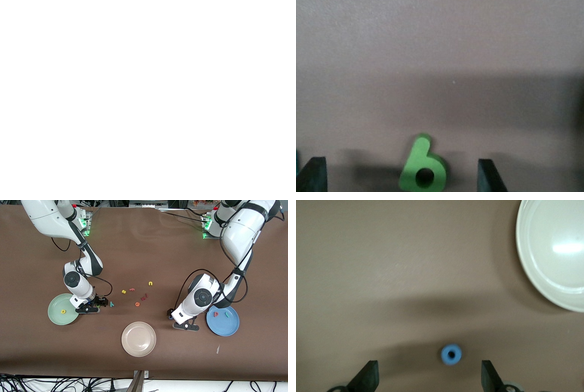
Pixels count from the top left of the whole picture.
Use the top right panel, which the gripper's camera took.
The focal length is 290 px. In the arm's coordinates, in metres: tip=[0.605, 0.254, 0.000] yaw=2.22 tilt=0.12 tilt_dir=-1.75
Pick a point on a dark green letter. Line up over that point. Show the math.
Dark green letter: at (424, 166)
Spot straight below the gripper: (404, 168)
Offset right in the image ≈ 0.011 m
Offset up in the image ≈ 0.003 m
Image right, in the arm's axes = (cos(yaw), sin(yaw)) = (cos(2.22), sin(2.22)) = (-0.605, 0.797)
Image up, in the arm's axes = (-sin(yaw), cos(yaw)) = (-0.797, -0.605)
Move = offset right × image right + offset up × image up = 0.011 × (-0.605, 0.797) + 0.003 × (-0.797, -0.605) = (-0.009, 0.007) m
Target = tip + move = (0.605, 0.254) + (-0.009, 0.007) = (0.596, 0.261) m
Distance to move = √((-0.009)² + 0.007²) = 0.011 m
Already lined up (within 0.02 m)? 0.011 < 0.02, so yes
